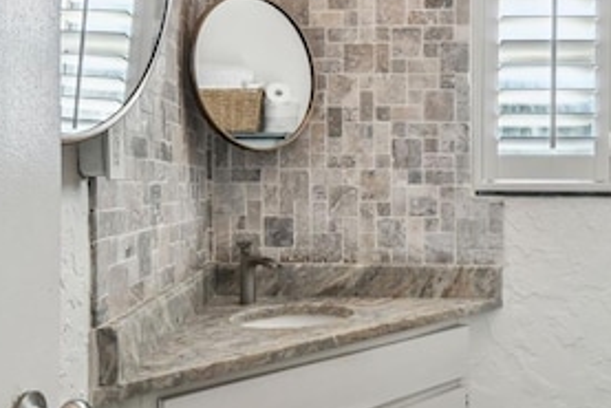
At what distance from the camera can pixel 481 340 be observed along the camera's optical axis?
8.51 ft

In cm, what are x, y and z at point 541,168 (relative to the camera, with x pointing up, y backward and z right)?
(11, -258, 75)

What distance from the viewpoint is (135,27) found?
1.50m

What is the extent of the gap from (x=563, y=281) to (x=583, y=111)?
21.3 inches

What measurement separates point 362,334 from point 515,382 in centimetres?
85

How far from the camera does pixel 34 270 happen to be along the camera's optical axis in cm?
73

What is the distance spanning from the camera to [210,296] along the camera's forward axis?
2.55 meters

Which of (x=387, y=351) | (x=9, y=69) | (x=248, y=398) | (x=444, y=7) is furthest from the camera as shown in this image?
(x=444, y=7)

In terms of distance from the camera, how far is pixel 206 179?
8.35 feet

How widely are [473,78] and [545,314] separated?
2.58 feet

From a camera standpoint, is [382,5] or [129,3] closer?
[129,3]

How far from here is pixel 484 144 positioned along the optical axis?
8.50 feet

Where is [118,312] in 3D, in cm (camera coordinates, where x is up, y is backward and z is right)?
(-20, -157, -35)

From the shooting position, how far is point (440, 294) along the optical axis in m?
2.57

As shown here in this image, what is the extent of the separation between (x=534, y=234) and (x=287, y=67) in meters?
0.94

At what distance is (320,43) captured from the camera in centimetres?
260

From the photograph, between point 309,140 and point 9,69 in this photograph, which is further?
point 309,140

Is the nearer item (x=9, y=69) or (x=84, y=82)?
(x=9, y=69)

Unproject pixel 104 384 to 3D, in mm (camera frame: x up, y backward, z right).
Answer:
(-313, -1444, -346)

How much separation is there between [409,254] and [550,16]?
872 mm

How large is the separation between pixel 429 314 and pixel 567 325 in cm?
60

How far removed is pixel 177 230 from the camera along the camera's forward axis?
83.9 inches

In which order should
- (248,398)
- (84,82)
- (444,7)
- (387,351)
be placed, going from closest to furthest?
(84,82), (248,398), (387,351), (444,7)
